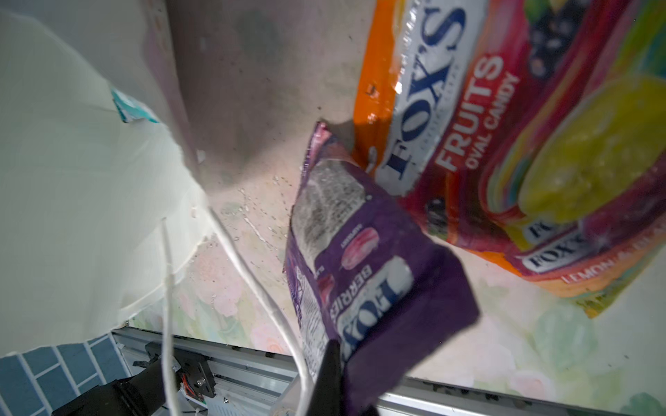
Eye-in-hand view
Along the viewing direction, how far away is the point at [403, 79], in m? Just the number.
0.12
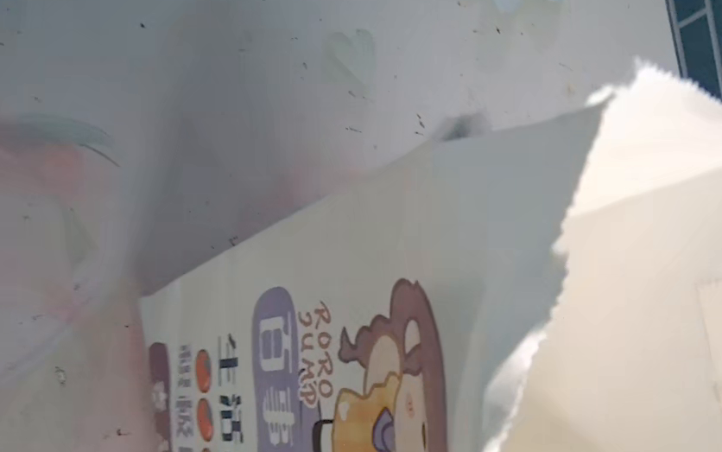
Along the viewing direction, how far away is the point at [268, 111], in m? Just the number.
0.38
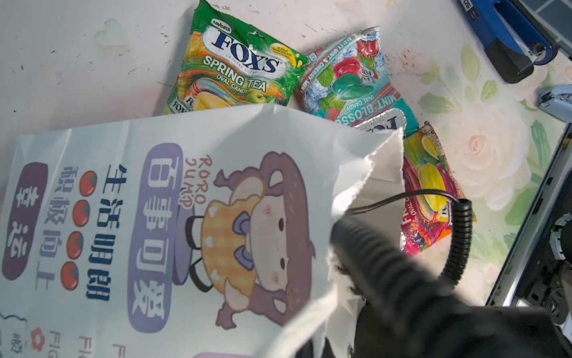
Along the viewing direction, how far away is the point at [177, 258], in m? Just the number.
0.14
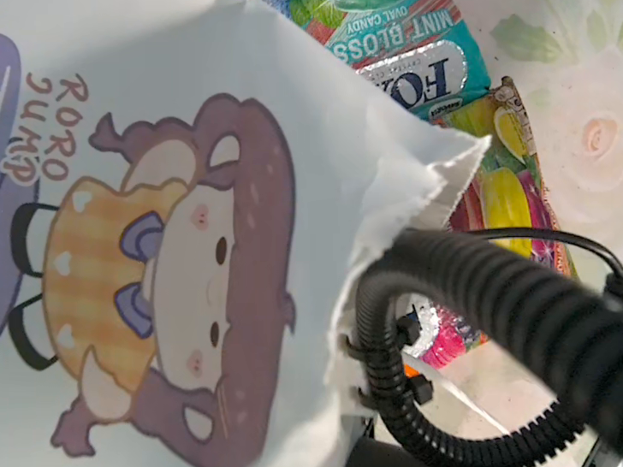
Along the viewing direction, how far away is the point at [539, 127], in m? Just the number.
0.39
